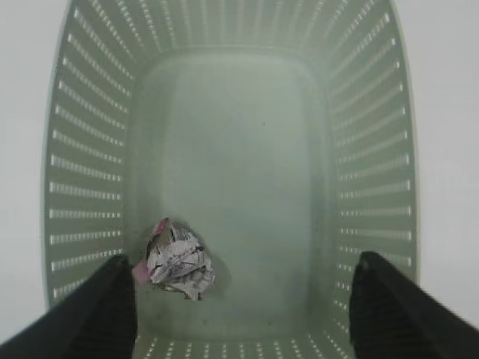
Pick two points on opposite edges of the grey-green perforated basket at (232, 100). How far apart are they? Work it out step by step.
Actual span ≈ 15.9 cm
Edges: (45, 188), (415, 188)
Apparent span = 415 - 45 = 370 px
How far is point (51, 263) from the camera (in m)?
0.191
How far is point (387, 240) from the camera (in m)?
0.218
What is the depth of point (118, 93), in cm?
26.4
